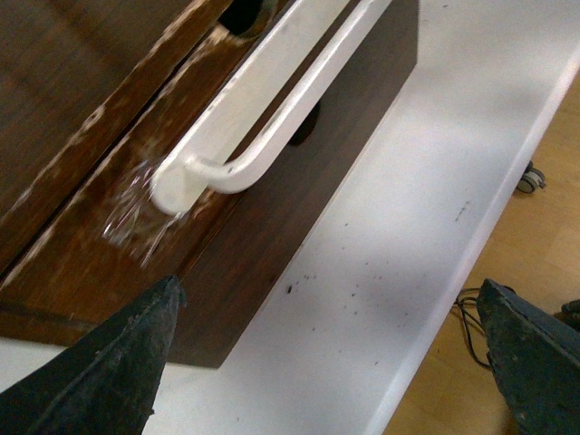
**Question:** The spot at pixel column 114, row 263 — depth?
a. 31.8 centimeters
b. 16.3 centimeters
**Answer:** b. 16.3 centimeters

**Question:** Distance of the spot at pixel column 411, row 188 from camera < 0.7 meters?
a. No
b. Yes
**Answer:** b. Yes

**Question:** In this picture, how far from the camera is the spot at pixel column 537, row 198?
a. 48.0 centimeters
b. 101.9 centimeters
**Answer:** b. 101.9 centimeters

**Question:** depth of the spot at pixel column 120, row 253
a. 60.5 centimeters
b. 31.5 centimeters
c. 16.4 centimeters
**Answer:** c. 16.4 centimeters

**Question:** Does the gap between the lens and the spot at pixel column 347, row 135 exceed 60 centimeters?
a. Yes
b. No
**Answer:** b. No

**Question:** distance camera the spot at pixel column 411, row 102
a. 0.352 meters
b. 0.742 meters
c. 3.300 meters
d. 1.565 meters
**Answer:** a. 0.352 meters

